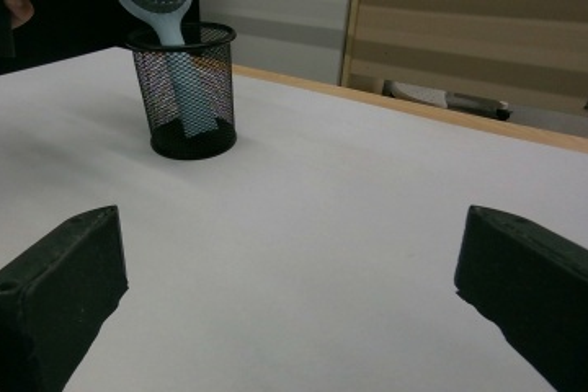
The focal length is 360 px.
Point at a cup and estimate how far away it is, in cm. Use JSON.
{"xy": [185, 90], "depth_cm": 28.4}
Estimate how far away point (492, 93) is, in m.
1.240
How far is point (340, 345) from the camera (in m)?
0.174
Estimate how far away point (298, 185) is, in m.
0.287
